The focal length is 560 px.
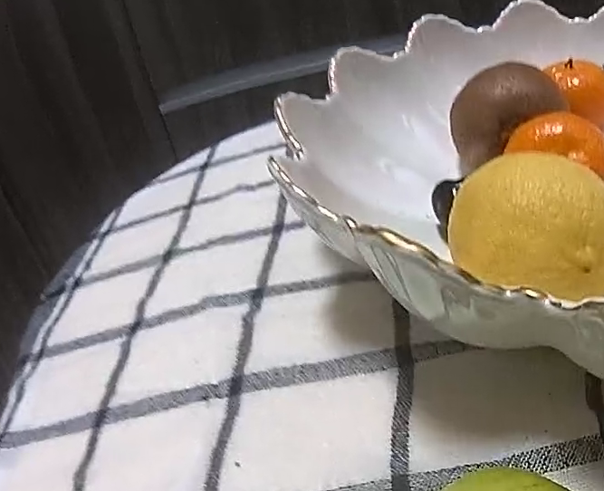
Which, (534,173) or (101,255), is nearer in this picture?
(534,173)

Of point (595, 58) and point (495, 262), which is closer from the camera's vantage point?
point (495, 262)

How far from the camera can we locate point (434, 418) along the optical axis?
0.524 feet

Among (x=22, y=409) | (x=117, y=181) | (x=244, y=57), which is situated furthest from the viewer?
(x=117, y=181)

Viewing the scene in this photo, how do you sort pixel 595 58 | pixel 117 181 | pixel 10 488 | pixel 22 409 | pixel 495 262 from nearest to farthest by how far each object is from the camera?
pixel 495 262, pixel 10 488, pixel 22 409, pixel 595 58, pixel 117 181

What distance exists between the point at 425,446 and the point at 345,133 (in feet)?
0.469

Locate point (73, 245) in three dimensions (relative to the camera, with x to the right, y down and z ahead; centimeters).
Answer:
(-45.5, -2.4, 104.6)

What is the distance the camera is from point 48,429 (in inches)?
8.32

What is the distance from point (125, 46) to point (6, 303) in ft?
1.650

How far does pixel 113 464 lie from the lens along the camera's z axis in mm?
184

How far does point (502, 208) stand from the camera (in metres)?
0.147

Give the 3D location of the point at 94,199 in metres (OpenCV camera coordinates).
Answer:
(-0.385, -0.100, 0.983)

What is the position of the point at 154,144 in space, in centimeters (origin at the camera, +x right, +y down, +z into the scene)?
(-25.2, -17.6, 91.1)

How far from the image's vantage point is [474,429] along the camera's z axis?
0.499ft

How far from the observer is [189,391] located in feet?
0.665

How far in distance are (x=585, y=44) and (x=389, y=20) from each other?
0.505 meters

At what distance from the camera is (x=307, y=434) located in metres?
0.169

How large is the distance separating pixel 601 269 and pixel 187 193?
270mm

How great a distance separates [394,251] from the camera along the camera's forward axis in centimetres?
12.3

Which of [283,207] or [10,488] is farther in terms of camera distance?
[283,207]

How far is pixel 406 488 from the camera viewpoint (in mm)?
142

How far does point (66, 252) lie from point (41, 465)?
3.082 feet

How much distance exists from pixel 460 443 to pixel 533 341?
0.044 meters
